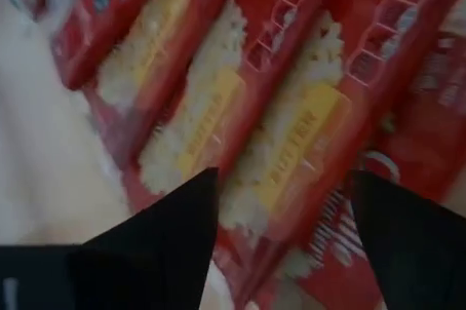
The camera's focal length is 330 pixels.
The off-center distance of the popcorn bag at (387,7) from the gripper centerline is 4.3 centimetres to the right.
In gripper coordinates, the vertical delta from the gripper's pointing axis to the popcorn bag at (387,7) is 5.5 centimetres up.
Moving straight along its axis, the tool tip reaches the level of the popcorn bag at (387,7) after 5.2 centimetres.
